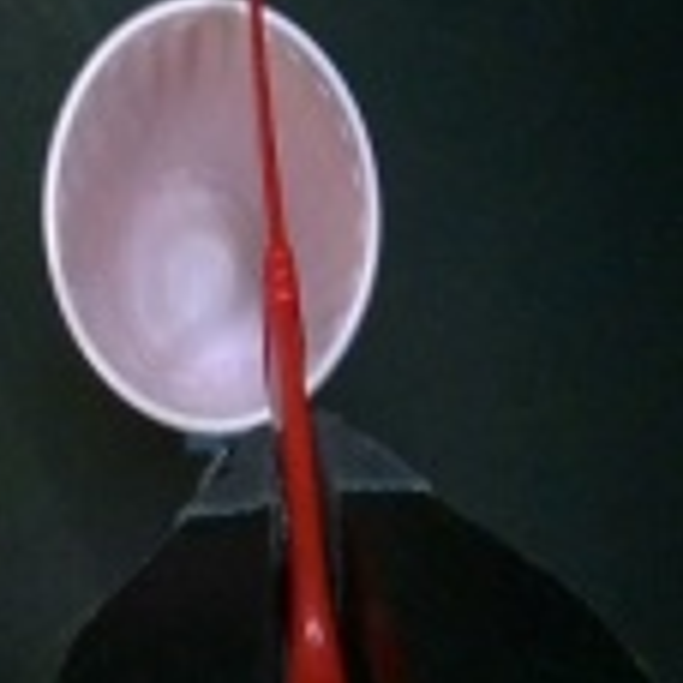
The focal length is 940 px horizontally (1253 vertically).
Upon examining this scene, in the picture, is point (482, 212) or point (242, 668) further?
point (482, 212)

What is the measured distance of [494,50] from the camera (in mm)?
427

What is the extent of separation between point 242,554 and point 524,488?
0.320 metres

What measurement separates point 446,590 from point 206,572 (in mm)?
25

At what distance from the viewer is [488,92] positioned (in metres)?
0.424

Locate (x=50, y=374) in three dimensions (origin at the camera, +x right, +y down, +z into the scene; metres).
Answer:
(-0.122, 0.010, 0.385)

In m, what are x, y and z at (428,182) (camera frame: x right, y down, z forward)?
(0.037, -0.052, 0.416)

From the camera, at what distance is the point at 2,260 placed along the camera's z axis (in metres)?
0.387

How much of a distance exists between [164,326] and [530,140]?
0.173 meters

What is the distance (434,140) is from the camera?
41.8 centimetres

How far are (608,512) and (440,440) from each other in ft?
0.247

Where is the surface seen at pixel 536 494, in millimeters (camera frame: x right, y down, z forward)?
(82, 49, 408)

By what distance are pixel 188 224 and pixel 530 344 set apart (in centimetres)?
15.2

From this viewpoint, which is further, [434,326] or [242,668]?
[434,326]

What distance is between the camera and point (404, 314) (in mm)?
408

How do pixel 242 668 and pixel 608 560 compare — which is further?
pixel 608 560

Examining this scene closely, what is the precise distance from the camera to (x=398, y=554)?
10.1 cm

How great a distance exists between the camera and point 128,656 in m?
0.083

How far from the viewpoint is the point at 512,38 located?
0.428 meters

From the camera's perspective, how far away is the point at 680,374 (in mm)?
422

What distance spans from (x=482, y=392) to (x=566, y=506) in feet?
0.166
